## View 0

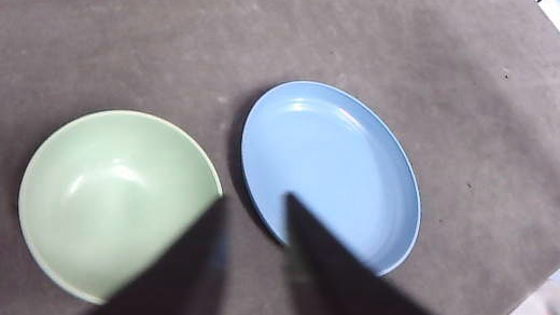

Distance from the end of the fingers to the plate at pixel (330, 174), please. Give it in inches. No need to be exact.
15 inches

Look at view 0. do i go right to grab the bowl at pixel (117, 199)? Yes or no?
no

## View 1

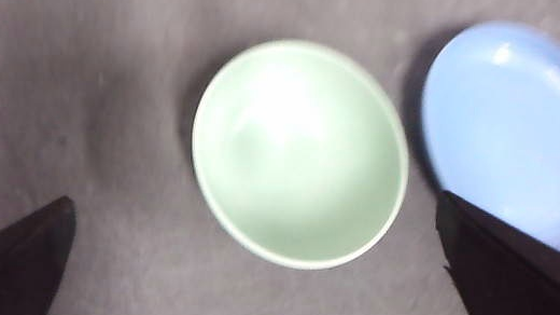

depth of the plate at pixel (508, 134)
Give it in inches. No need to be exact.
16 inches

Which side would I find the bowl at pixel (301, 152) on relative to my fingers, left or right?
right

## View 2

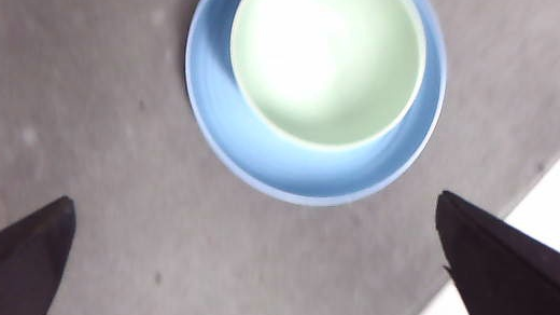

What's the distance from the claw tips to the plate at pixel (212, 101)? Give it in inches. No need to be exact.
10 inches

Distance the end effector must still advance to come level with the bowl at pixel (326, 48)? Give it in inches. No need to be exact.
11 inches

